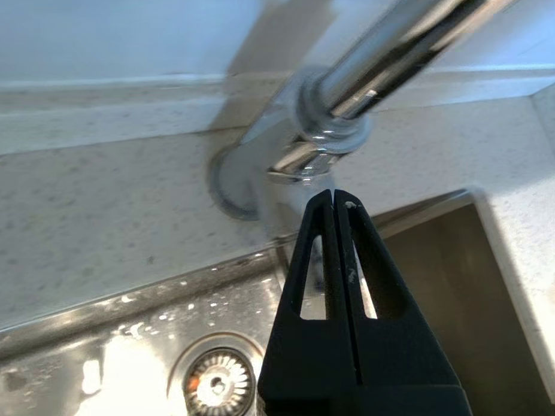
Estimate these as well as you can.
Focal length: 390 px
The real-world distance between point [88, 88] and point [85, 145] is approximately five centimetres.
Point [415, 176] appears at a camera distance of thirty-eight centimetres.
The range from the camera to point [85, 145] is twenty-six centimetres.
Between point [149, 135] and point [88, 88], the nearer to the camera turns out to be point [88, 88].
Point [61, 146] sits twenty-five centimetres from the camera.
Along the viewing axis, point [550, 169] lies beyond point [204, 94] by eighteen centimetres.
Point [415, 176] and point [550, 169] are nineteen centimetres apart.
